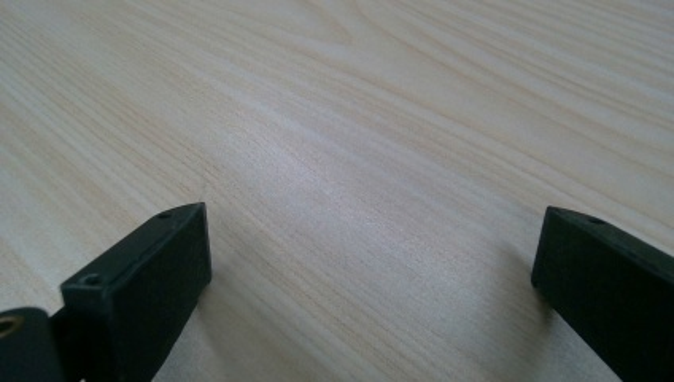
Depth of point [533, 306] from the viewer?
93mm
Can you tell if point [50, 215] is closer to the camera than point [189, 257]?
no
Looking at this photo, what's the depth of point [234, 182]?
111mm
